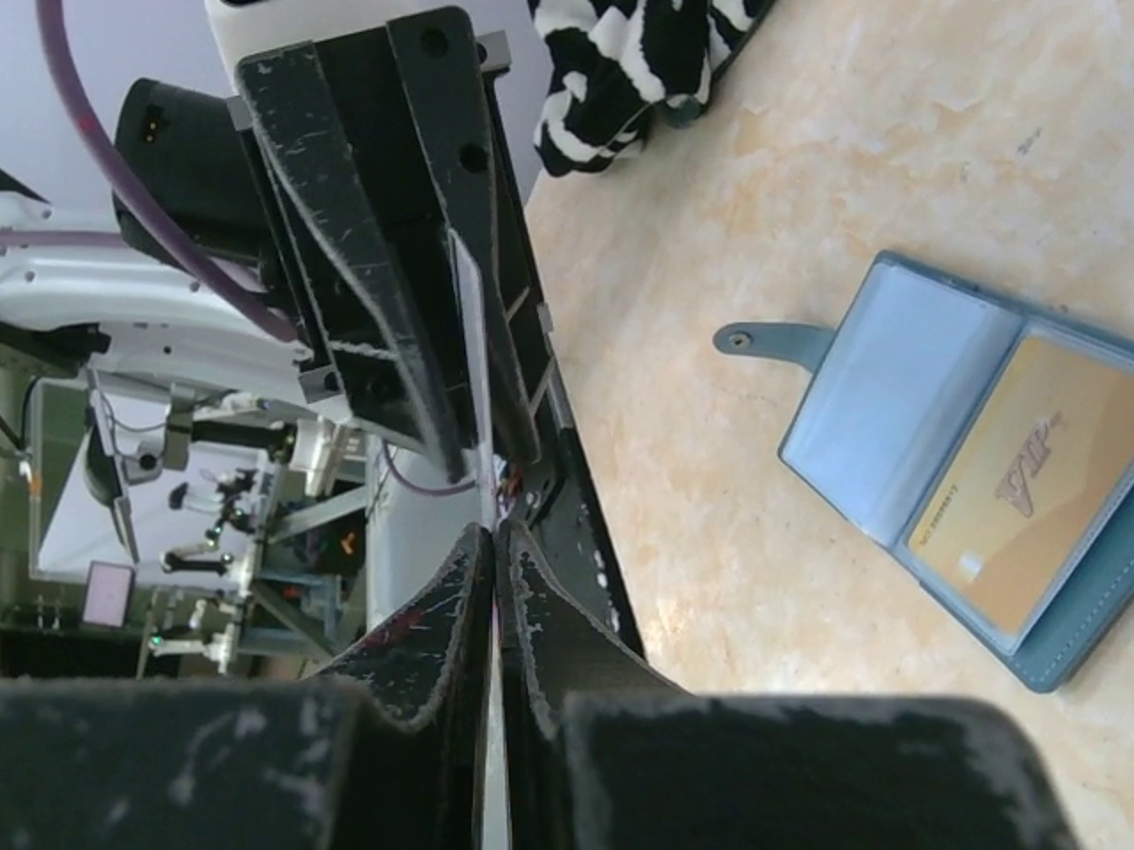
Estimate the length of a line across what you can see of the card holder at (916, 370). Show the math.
Actual size ≈ 10.1 cm
Edges: (902, 563), (1084, 324)
Size in pixels = √((1084 - 902)² + (563 - 324)²) = 300 px
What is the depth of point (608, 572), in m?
0.505
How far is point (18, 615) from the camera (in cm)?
396.9
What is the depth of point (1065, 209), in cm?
25.8
